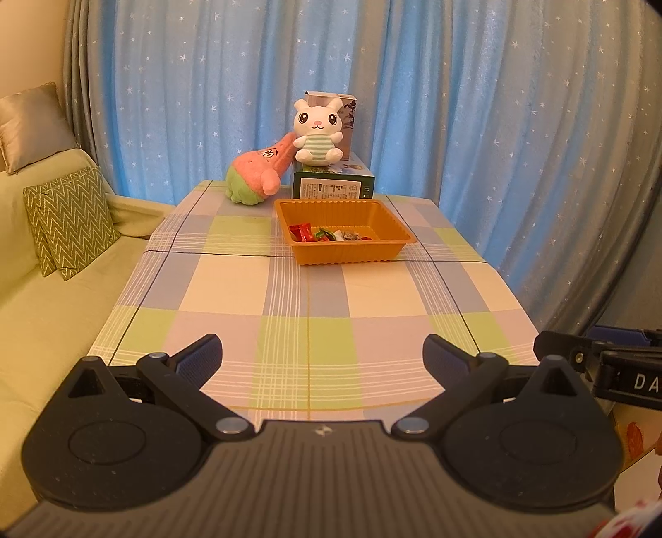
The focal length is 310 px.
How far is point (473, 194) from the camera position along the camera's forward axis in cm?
106.5

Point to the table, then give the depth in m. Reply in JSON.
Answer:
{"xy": [232, 290], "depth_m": 0.548}

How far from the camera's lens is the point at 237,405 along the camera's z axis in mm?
361

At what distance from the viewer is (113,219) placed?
4.023 feet

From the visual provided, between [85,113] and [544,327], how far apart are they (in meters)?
2.472

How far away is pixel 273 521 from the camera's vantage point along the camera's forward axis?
3.5cm

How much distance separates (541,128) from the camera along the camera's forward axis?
2.772ft

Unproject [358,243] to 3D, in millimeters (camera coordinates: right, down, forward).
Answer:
(70, -36, 598)

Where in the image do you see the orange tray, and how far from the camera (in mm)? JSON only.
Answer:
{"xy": [346, 255], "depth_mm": 628}

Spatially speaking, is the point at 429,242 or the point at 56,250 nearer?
the point at 429,242

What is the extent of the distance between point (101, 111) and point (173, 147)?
19.00 inches

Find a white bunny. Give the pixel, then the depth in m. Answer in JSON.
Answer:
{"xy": [317, 130], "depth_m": 0.728}

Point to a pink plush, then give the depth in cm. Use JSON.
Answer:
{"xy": [259, 176], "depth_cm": 78.8}

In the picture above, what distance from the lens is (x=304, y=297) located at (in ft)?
1.824

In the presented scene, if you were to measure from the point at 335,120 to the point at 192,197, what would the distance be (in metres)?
0.474

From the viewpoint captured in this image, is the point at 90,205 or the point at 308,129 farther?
the point at 90,205

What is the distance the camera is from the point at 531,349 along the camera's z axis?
0.473m

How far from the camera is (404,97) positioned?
95.3cm

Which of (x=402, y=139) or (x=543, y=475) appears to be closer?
(x=543, y=475)

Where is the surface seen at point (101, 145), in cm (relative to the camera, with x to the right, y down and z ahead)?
(-111.5, -58.7, 117.9)

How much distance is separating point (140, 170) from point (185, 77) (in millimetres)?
526

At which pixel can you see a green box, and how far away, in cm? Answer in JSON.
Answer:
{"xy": [333, 187], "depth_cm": 76.7}
